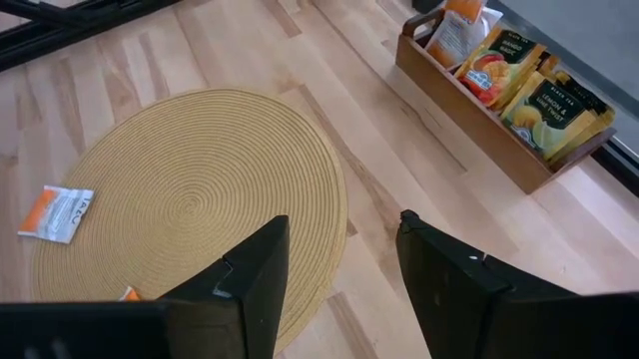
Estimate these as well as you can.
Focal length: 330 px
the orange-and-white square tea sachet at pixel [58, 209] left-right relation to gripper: Left.
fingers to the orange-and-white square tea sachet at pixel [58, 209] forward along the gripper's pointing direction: 25.3 centimetres.
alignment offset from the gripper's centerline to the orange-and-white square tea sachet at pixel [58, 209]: Left by 32.5 centimetres; down by 11.8 centimetres.
